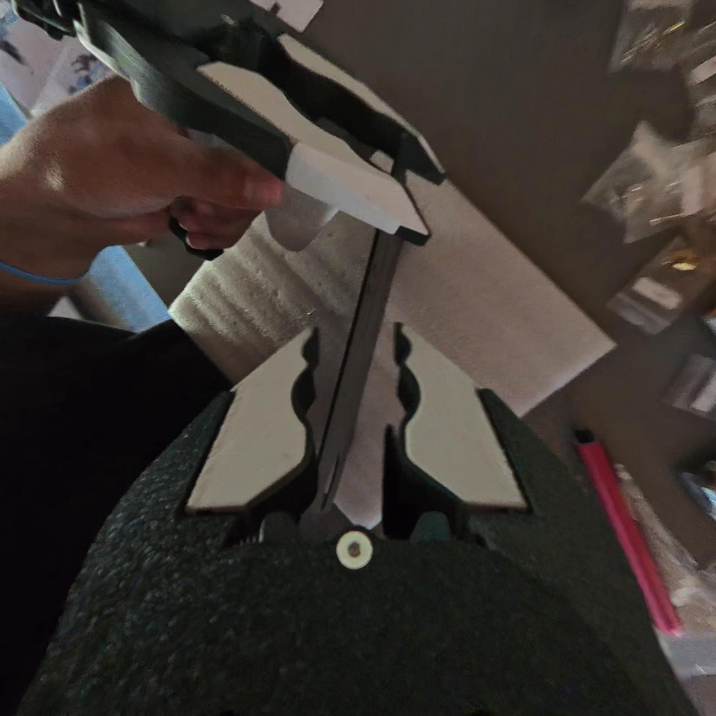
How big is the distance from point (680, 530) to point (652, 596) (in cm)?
5.5

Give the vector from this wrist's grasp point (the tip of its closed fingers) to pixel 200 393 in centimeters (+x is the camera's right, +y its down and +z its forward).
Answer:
(-15.4, 5.0, 14.2)

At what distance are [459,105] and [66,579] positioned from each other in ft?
1.38

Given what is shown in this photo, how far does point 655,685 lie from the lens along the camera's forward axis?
41 mm

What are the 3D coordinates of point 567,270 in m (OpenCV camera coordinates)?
(0.165, -0.069, 0.238)

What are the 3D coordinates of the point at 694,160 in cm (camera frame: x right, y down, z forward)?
(23.2, -13.6, 20.6)

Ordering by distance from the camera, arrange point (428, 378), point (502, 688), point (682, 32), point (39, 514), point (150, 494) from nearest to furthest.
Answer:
point (502, 688) < point (150, 494) < point (428, 378) < point (39, 514) < point (682, 32)

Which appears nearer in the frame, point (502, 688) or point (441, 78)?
point (502, 688)

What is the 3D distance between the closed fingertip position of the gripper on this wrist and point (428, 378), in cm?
6.3

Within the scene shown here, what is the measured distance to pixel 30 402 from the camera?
0.19 metres

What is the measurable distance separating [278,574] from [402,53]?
35.2 centimetres

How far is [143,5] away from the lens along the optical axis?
0.10 m

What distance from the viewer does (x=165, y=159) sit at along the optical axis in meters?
0.13

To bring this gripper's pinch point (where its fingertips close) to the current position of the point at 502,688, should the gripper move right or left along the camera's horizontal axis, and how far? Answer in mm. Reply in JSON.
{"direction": "right", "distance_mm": 19}

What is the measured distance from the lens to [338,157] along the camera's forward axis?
0.380 feet

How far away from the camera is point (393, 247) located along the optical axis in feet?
0.63

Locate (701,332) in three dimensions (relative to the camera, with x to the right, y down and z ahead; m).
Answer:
(0.253, -0.019, 0.221)

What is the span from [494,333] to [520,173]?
0.13 m

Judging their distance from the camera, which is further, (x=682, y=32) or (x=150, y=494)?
(x=682, y=32)

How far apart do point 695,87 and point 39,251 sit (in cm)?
43.6

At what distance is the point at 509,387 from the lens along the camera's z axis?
25.6 cm

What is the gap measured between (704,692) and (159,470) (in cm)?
44.9

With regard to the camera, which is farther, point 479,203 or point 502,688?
point 479,203

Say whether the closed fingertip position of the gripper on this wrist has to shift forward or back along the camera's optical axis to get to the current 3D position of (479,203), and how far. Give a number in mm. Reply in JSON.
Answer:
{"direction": "forward", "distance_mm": 95}

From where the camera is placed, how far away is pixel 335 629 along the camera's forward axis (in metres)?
0.04

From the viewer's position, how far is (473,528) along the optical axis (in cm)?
6.0

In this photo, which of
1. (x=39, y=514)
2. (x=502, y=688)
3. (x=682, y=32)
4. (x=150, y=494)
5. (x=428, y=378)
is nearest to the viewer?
(x=502, y=688)
